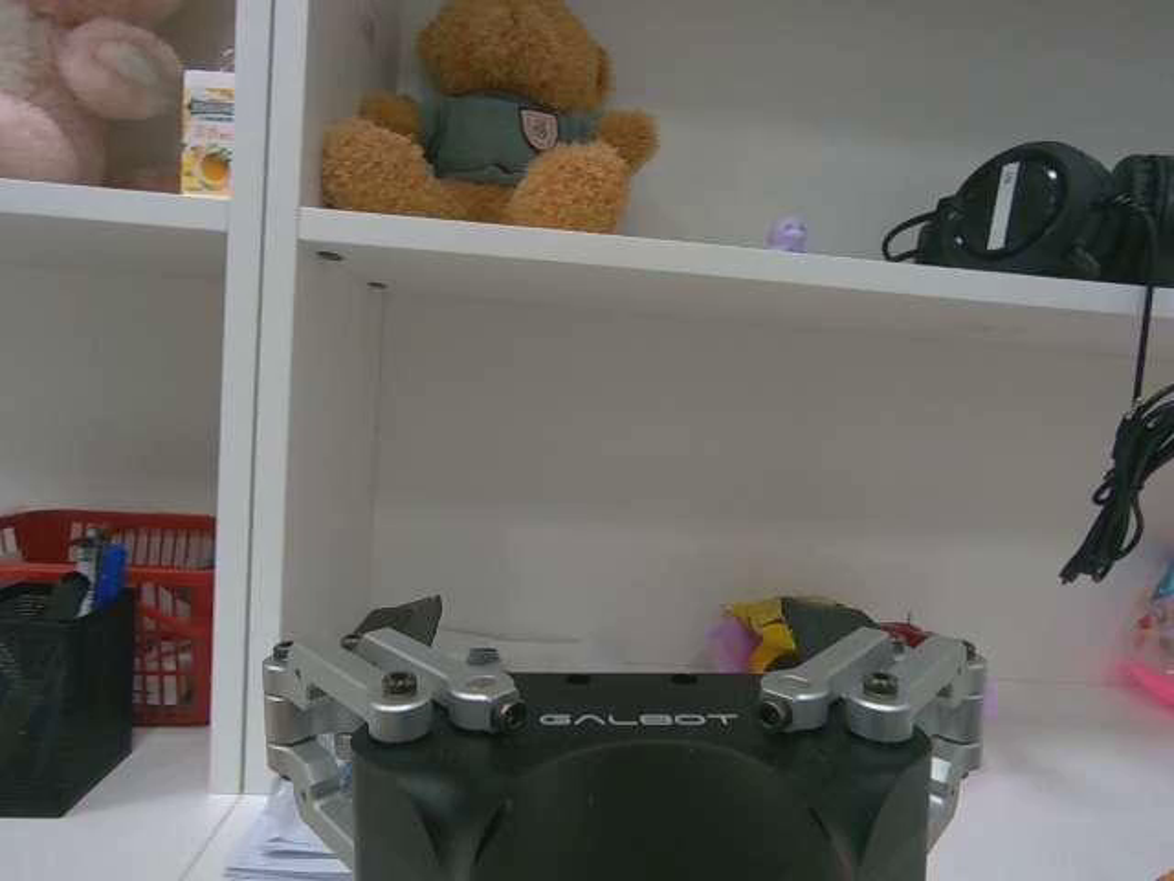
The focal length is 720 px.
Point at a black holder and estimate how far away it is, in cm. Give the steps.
Position in the image: (65, 707)
Opposite edges: (68, 573), (68, 812)
Apparent size = 812 − 573 = 239 px
Real size ≈ 13.4 cm
Depth = focal length × real size ÷ apparent size = 720 × 13.4 ÷ 239 = 40.4 cm
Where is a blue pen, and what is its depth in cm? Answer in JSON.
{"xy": [107, 566], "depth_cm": 42.4}
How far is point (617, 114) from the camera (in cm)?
54.9
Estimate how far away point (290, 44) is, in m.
0.388
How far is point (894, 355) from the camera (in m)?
0.666
